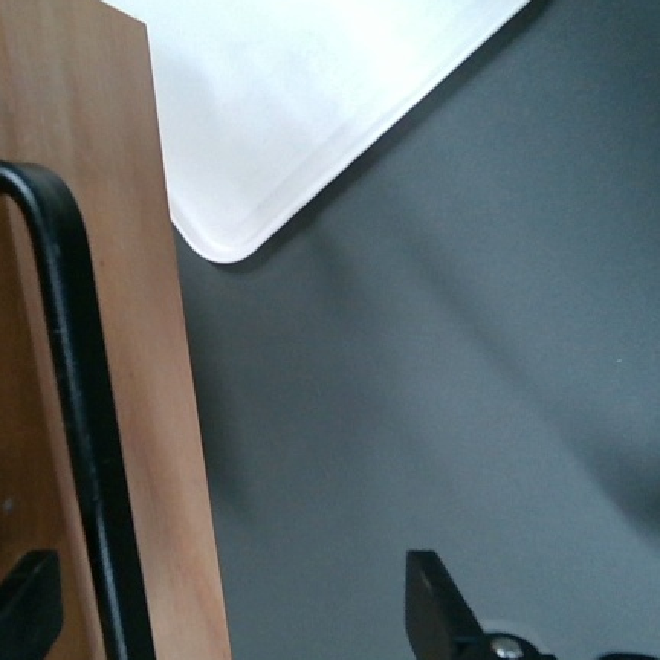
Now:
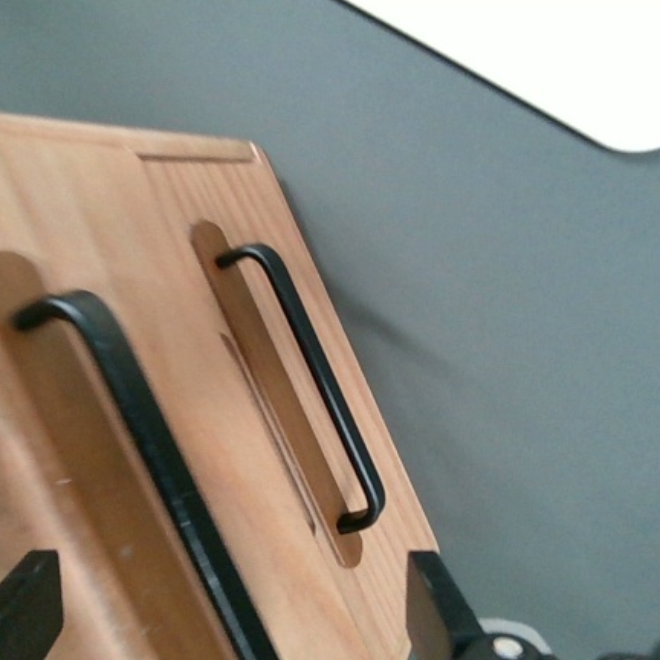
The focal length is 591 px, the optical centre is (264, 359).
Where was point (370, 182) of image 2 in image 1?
hidden
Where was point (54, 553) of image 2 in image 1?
on the gripper
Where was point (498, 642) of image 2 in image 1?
on the gripper
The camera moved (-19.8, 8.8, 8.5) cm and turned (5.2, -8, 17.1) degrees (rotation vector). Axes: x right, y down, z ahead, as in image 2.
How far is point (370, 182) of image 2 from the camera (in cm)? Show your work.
In image 1: hidden, so can't triangulate
Depth ≈ 40.0 cm
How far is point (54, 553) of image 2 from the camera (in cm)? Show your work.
In image 1: it moves with the camera, so can't triangulate
Depth ≈ 13.7 cm
